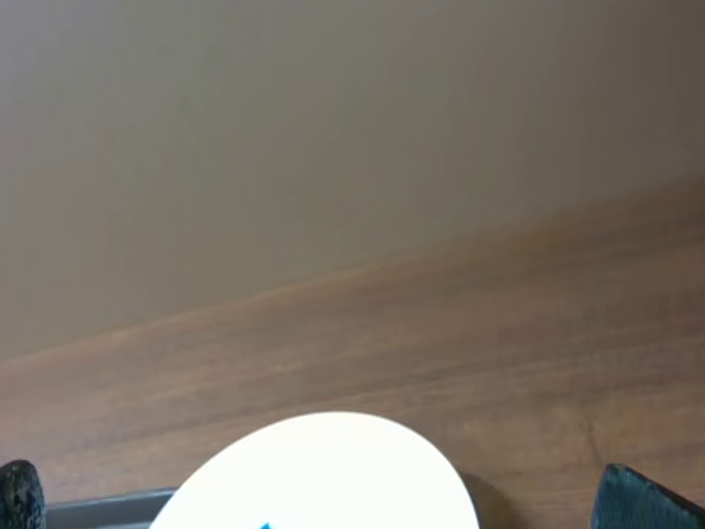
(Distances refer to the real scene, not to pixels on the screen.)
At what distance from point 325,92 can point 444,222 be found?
18.1 centimetres

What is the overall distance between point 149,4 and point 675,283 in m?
0.507

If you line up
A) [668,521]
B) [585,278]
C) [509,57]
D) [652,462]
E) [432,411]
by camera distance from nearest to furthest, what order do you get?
[668,521]
[652,462]
[432,411]
[585,278]
[509,57]

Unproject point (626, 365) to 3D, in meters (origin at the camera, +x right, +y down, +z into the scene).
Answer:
(0.173, 0.064, 0.370)

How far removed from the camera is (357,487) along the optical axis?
0.313m

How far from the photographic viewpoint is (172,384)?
527mm

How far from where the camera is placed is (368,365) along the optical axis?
0.460 metres

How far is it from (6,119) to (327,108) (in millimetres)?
338

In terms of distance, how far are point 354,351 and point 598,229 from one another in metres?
0.255

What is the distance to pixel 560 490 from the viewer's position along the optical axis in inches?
11.86

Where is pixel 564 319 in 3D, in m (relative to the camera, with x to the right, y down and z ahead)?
(0.157, 0.041, 0.435)

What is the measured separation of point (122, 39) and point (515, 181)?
410mm

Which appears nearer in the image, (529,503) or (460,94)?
(529,503)

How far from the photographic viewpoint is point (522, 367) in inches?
15.80

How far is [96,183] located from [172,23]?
19.0 cm

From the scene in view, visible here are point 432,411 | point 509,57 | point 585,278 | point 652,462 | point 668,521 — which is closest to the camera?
point 668,521

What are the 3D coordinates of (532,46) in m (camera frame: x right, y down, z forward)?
(0.164, -0.198, 0.537)

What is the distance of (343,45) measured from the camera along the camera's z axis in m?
0.540

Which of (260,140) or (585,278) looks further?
(260,140)

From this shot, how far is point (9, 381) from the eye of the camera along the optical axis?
65.2 centimetres

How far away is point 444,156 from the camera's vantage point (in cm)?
58.4

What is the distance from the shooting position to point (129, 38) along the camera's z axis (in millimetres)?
542

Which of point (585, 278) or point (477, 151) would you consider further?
point (477, 151)
